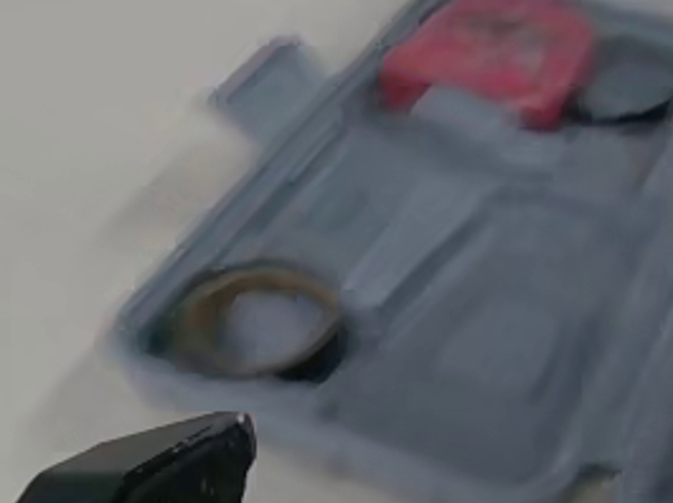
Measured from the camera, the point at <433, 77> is thirty-two centimetres away.
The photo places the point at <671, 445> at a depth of twenty-one centimetres.
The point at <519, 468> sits twenty-two centimetres from the camera.
